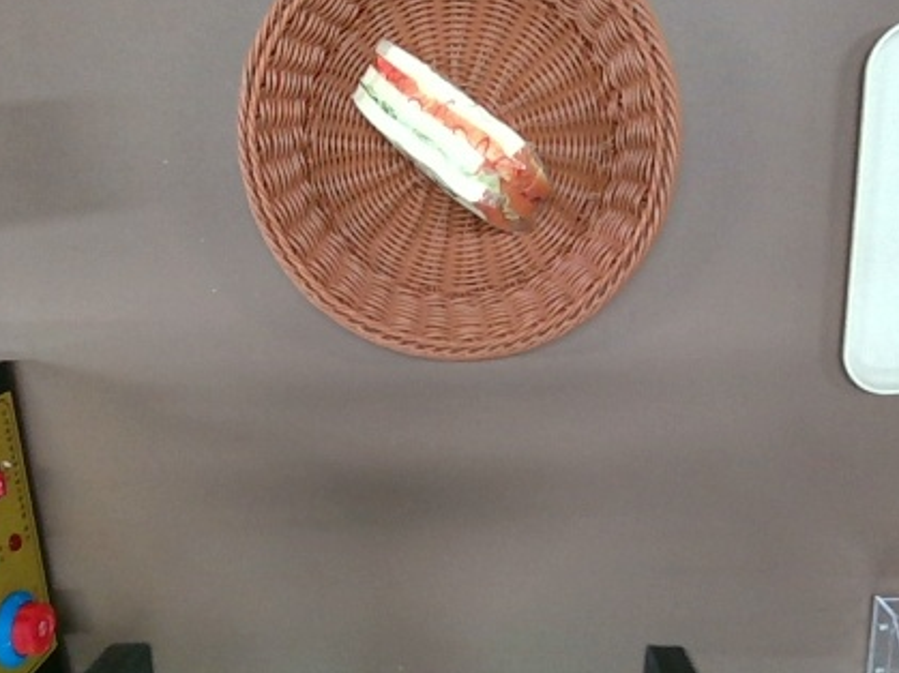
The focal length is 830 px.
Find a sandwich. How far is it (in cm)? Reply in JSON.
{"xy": [455, 133], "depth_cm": 50.1}
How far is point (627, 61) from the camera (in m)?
0.553
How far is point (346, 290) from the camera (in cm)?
59.8
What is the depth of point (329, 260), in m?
0.601
